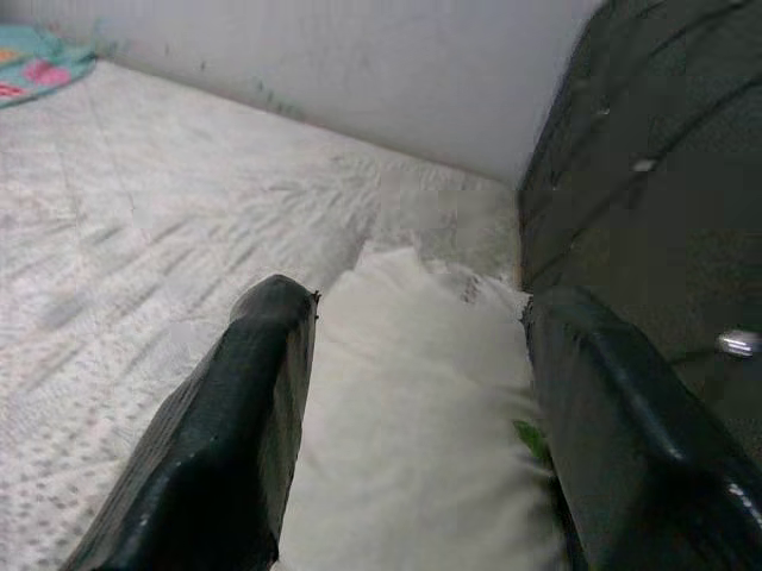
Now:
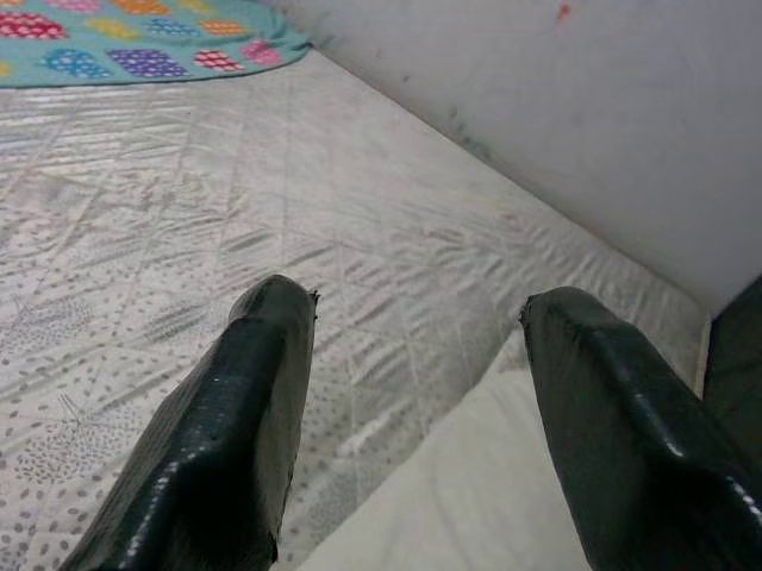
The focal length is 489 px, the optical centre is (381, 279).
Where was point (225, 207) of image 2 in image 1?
[71, 214]
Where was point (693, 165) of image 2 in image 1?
[460, 76]
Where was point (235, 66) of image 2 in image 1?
[21, 91]
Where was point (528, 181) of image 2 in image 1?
[343, 128]
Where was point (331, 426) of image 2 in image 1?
hidden
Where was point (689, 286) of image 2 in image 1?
[491, 172]
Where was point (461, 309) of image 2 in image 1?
[317, 236]
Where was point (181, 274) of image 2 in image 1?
[52, 275]
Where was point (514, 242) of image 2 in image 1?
[346, 176]
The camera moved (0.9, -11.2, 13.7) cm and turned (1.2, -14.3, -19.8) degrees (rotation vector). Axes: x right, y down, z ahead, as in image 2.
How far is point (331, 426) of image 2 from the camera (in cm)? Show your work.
In image 1: hidden, so can't triangulate
Estimated depth ≈ 57.6 cm
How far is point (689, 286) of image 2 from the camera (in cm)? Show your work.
In image 1: (491, 172)
Lens distortion: small
Corrected for the turn = (491, 172) rotated by (-1.2, 14.3, 19.8) degrees = (659, 242)
Disparity in y = 242 - 286 = -44 px
Pixels from centre = 242 - 279 = -37 px
Depth = (focal length × move down - pixels from centre × move ahead) / disparity = (489 × (-11.2) - (-37) × 13.7) / (-44) = (-5476.8 - (-506.9)) / (-44) = -4969.9 / (-44) = 113.0 cm
